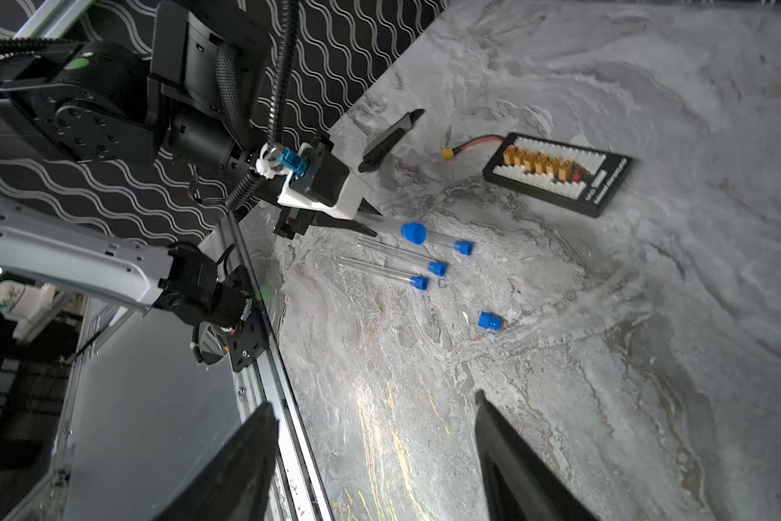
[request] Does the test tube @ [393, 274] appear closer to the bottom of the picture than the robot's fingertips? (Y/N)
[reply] N.
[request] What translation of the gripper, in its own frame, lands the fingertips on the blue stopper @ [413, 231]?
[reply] You'd move 4.5 cm to the right, 6.9 cm down and 32.1 cm forward.
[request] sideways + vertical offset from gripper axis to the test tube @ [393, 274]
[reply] To line the gripper up with the test tube @ [393, 274] in its own frame, it should move 1.7 cm to the right and 12.0 cm down.
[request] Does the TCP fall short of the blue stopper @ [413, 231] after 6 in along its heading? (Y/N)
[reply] Y
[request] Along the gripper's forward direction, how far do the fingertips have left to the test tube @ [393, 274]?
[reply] The test tube @ [393, 274] is 29.4 cm ahead.
